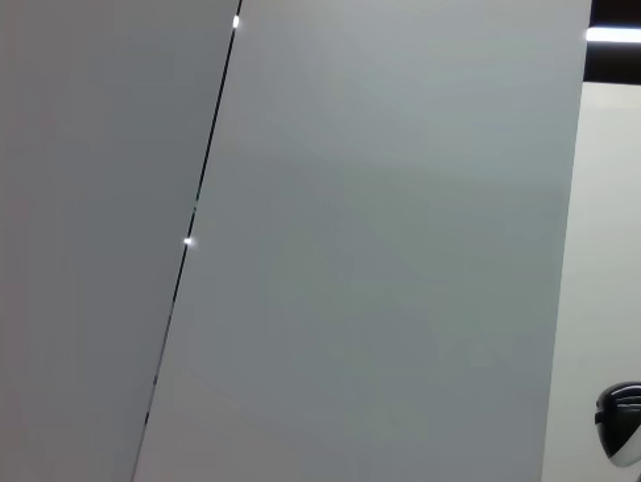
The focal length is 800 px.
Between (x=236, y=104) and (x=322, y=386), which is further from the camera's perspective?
(x=236, y=104)

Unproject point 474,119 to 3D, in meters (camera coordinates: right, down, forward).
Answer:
(0.166, -0.132, 0.874)

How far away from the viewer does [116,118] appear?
0.728 metres

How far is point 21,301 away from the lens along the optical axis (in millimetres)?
623

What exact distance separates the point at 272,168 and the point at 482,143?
231mm

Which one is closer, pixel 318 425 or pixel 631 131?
pixel 318 425

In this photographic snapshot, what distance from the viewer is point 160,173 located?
81.5 cm

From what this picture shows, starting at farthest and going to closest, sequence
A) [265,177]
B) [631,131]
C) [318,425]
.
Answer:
[631,131]
[265,177]
[318,425]

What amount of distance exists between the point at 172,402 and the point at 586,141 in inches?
102.43

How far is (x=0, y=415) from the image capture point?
611mm

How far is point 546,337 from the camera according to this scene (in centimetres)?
79.2

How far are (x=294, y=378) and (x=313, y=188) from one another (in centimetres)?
20.9

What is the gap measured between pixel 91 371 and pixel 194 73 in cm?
33.6

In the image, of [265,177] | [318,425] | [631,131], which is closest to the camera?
[318,425]

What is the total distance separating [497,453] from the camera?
76.6 centimetres

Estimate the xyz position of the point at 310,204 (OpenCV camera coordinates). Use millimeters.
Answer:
(-11, -40, 879)

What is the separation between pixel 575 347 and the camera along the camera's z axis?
2836 millimetres

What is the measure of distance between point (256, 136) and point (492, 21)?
0.293 metres

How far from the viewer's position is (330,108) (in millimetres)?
909

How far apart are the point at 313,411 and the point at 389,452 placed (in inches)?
3.42

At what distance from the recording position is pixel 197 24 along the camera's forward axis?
865mm

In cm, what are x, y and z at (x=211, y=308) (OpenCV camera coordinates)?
(-11.7, 7.2, 86.2)

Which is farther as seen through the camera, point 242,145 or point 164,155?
point 242,145
